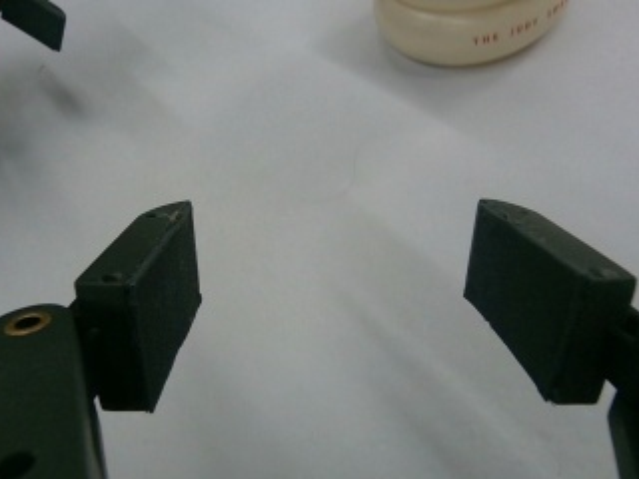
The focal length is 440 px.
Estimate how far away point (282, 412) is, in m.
0.166
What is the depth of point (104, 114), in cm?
30.3
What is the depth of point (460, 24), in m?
0.210
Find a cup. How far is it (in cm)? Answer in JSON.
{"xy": [480, 30], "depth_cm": 21.0}
